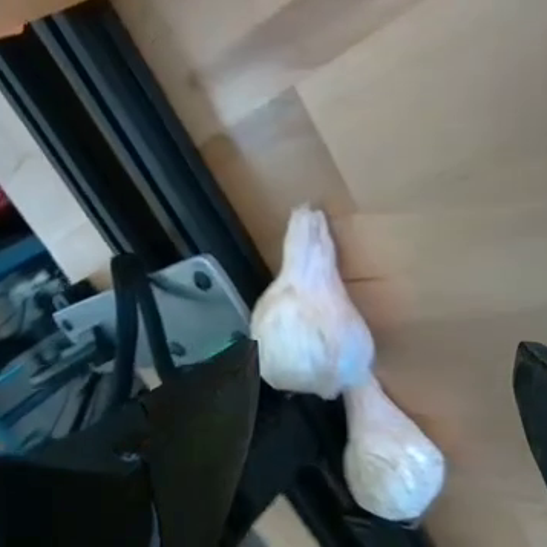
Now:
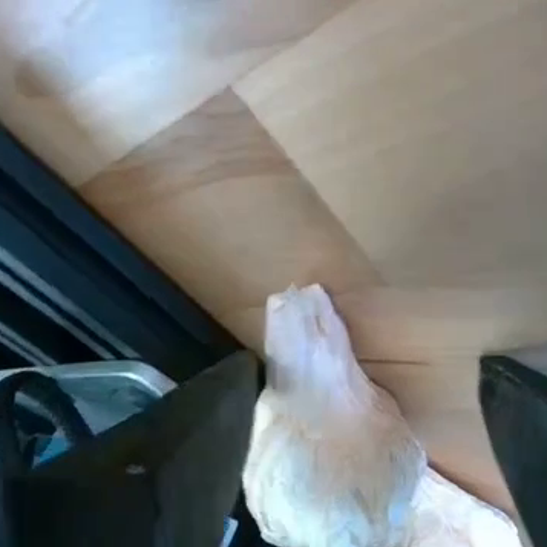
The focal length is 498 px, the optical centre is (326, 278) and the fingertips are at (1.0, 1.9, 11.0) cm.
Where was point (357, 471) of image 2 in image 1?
[324, 323]
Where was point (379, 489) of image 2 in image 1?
[335, 337]
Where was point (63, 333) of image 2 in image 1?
[166, 242]
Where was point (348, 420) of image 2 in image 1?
[324, 297]
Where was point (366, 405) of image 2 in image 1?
[338, 294]
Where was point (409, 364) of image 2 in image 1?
[372, 279]
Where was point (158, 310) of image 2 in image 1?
[223, 227]
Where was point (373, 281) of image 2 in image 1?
[354, 211]
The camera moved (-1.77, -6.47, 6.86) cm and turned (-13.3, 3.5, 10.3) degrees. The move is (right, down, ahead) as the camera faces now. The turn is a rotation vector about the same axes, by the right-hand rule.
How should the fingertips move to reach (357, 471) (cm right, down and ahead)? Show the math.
Same point in image 1: (324, 323)
Lens distortion: small
Corrected for the turn = (324, 323) rotated by (13.3, -3.5, -10.3) degrees = (291, 210)
Shift in y = 210 - 471 = -261 px
Pixels from centre = 210 - 278 = -68 px
Depth = (focal length * move down - pixels from centre * move ahead) / shift = (498 * (-6.47) - (-68) * 6.86) / (-261) = (-3222.06 - (-466.48)) / (-261) = -2755.58 / (-261) = 10.6 cm
Right of the camera = (x - centre x) * depth / focal length = (357 - 326) * 10.6 / 498 = 0.7 cm
Down from the camera = (y - centre y) * depth / focal length = (471 - 278) * 10.6 / 498 = 4.1 cm
Offset = (right, down, depth) - fingertips = (0.7, 4.1, 10.6) - (1.0, 1.9, 11.0) = (-0.3, 2.2, -0.4) cm
Would closing now pinch that exact spot? no
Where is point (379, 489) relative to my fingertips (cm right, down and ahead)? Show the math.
Same point in image 1: (335, 337)
Lens distortion: small
Corrected for the turn = (335, 337) rotated by (13.3, -3.5, -10.3) degrees = (305, 222)
Shift in y = 222 - 489 = -267 px
Pixels from centre = 222 - 278 = -56 px
Depth = (focal length * move down - pixels from centre * move ahead) / shift = (498 * (-6.47) - (-56) * 6.86) / (-267) = (-3222.06 - (-384.16)) / (-267) = -2837.9 / (-267) = 10.6 cm
Right of the camera = (x - centre x) * depth / focal length = (379 - 326) * 10.6 / 498 = 1.1 cm
Down from the camera = (y - centre y) * depth / focal length = (489 - 278) * 10.6 / 498 = 4.5 cm
Offset = (right, down, depth) - fingertips = (1.1, 4.5, 10.6) - (1.0, 1.9, 11.0) = (0.1, 2.6, -0.4) cm
Would closing now pinch that exact spot? no
